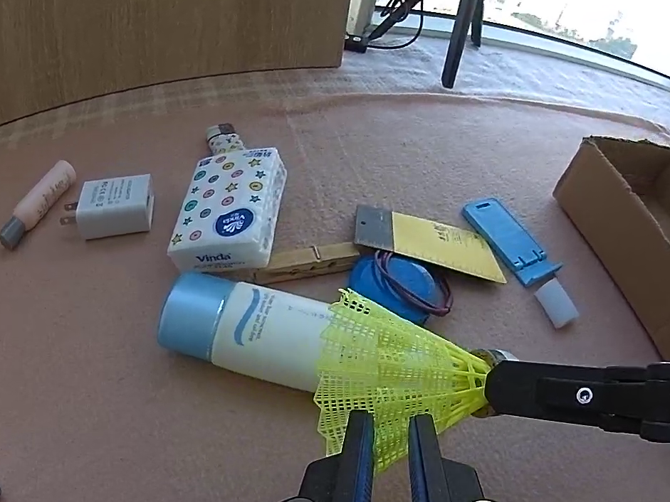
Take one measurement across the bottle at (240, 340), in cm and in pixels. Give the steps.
Real size ≈ 4.1 cm
Opposite edges: (233, 371), (255, 285)
Apparent size = √((255 - 233)² + (371 - 285)²) = 89 px
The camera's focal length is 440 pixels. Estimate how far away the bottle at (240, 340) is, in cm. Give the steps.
Depth = focal length × real size / apparent size = 440 × 4.1 / 89 = 20.3 cm
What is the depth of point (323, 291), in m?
0.24
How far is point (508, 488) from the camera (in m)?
0.20
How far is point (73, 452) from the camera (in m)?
0.16
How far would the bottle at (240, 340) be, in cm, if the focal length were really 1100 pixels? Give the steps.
Depth = focal length × real size / apparent size = 1100 × 4.1 / 89 = 50.7 cm
